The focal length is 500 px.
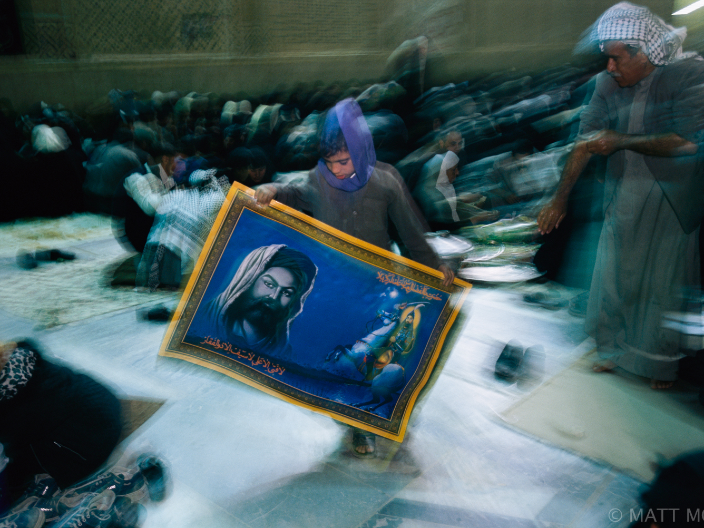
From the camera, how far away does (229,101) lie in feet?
12.1

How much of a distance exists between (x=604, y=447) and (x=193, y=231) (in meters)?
2.66

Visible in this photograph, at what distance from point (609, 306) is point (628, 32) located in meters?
1.23

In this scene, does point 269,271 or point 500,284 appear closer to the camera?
point 269,271

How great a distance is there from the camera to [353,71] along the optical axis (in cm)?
279

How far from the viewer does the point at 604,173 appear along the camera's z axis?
2311 millimetres

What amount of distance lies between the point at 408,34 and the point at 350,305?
160cm

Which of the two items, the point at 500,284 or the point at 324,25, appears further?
the point at 500,284

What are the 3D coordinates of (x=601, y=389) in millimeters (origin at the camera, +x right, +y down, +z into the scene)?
(1202, 603, 2379)

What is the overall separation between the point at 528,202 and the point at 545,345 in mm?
951

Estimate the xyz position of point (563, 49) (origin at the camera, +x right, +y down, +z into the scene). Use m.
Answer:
(1.05, -1.06, 2.45)

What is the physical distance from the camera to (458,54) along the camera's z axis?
2.77 meters

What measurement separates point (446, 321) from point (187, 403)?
129 cm

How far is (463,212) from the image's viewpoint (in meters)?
3.21

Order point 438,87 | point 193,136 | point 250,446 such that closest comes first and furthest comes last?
point 250,446 < point 438,87 < point 193,136

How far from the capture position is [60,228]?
533cm

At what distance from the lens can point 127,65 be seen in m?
3.23

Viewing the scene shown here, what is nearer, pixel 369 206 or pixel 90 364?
pixel 369 206

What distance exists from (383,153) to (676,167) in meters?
1.43

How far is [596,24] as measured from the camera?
2170mm

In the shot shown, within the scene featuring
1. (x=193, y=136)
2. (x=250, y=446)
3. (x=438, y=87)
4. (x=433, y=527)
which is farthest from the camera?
(x=193, y=136)

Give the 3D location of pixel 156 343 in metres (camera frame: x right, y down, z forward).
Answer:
(-1.19, 0.49, 3.04)

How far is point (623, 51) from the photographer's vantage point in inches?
80.3
